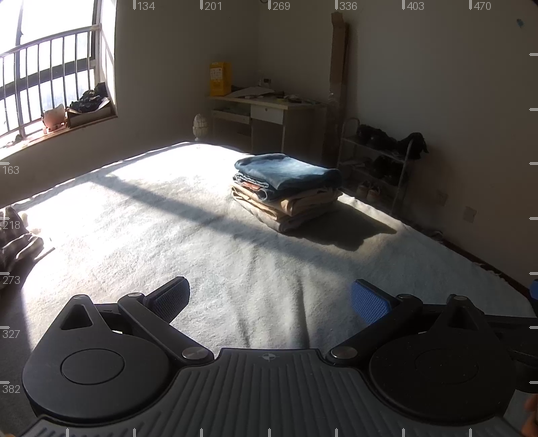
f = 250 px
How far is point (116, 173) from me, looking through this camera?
88.6 centimetres
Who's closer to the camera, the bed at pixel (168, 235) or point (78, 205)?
The bed at pixel (168, 235)
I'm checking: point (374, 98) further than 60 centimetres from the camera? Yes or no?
Yes
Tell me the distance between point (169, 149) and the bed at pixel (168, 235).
70.0 centimetres
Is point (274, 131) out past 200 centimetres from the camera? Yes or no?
No
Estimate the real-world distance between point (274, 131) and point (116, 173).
97.5 centimetres
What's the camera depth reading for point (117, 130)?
142.2 centimetres
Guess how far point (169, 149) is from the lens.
111.1 centimetres
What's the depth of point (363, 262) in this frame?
55.5 centimetres
